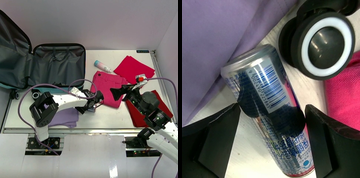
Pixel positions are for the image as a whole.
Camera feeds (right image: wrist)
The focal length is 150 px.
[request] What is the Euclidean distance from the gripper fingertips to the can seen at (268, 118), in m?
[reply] I estimate 0.029 m.
